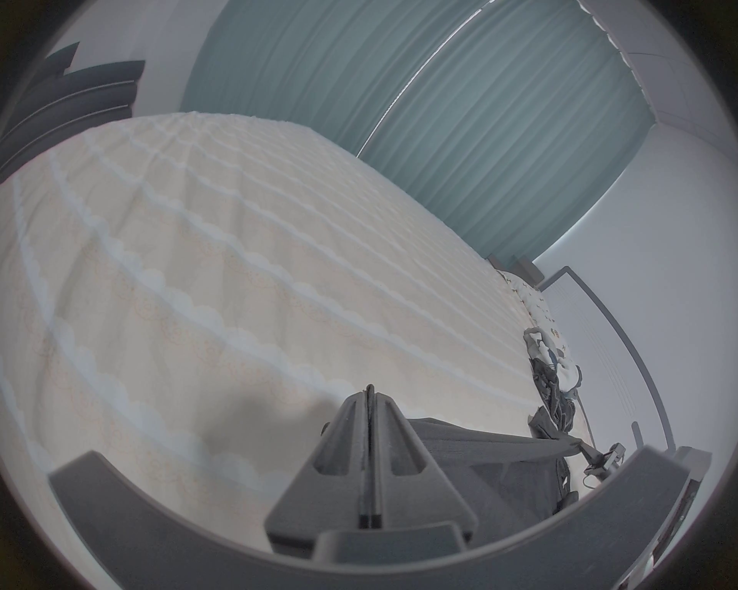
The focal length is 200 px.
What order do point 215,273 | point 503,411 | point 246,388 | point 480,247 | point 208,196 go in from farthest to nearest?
point 480,247 → point 503,411 → point 208,196 → point 215,273 → point 246,388

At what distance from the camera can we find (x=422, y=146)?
109.2 cm

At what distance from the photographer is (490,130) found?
0.942 meters

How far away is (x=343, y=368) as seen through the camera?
16.3cm

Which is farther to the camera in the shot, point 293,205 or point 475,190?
point 475,190

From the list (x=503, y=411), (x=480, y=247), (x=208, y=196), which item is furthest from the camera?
(x=480, y=247)

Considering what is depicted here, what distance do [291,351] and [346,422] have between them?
9.0 centimetres

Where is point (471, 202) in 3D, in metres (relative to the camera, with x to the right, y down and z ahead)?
(0.769, -0.696, 1.298)

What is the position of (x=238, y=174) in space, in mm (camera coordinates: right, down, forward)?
(-199, -184, 240)

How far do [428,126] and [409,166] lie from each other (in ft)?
0.965

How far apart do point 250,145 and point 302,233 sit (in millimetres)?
320

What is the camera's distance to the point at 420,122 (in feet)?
3.232

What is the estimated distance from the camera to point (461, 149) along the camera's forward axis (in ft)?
3.505

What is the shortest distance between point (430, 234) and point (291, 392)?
647 millimetres

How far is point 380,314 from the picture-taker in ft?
0.770

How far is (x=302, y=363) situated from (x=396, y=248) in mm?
303

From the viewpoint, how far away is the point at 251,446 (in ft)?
0.292

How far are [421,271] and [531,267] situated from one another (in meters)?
1.685

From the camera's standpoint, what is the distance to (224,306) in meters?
0.131

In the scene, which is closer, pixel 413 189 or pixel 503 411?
pixel 503 411

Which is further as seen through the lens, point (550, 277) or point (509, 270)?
point (509, 270)

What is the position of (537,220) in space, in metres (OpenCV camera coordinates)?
(1.415, -0.632, 1.293)

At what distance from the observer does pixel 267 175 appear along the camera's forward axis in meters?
0.286
